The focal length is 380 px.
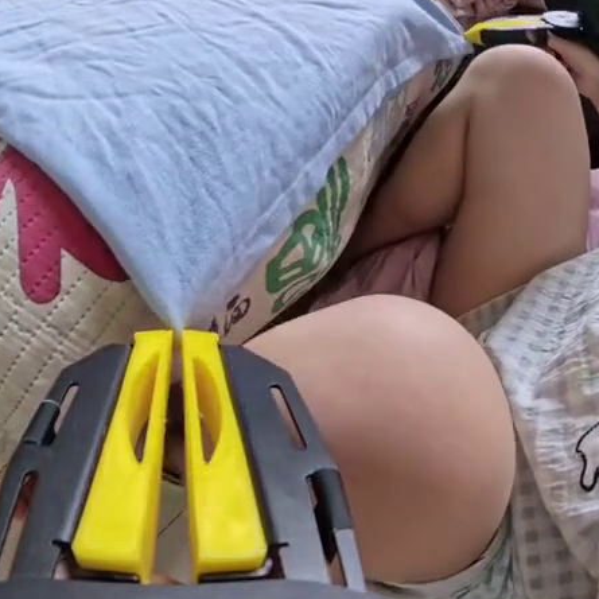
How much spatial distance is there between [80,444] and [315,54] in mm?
287

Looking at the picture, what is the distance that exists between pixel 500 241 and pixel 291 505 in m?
0.412

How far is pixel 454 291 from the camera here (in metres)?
0.466

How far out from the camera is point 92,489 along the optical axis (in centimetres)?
6.0

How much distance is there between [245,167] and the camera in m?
0.204

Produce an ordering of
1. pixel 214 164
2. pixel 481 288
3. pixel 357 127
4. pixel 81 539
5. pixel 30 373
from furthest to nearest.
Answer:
pixel 481 288 → pixel 357 127 → pixel 214 164 → pixel 30 373 → pixel 81 539

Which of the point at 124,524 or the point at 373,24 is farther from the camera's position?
the point at 373,24

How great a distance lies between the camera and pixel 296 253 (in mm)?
275

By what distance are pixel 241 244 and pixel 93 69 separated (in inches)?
6.18

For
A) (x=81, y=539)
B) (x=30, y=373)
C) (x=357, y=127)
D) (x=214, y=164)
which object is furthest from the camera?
(x=357, y=127)

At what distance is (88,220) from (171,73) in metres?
0.117

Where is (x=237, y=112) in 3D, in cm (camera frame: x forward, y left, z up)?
(20.7, 3.0, 10.9)

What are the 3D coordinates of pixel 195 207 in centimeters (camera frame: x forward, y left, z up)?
(18.3, 5.0, 4.7)

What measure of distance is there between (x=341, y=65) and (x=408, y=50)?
0.468 feet

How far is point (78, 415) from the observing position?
7.4cm

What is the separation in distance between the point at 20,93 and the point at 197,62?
0.118 metres

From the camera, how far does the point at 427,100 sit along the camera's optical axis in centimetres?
45.4

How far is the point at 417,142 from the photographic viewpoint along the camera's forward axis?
0.455m

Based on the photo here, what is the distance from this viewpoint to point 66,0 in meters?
0.254

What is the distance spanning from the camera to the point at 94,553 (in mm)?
50

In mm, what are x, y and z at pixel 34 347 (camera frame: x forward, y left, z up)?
(141, 119, -22)

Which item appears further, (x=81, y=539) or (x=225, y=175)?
(x=225, y=175)

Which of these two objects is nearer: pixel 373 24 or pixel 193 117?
pixel 193 117
